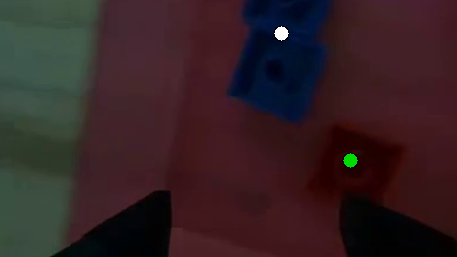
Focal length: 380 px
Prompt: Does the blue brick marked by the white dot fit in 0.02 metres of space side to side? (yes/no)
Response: No

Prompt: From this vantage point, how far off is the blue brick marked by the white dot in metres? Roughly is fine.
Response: 0.16 metres

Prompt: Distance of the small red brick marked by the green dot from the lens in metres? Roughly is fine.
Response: 0.16 metres

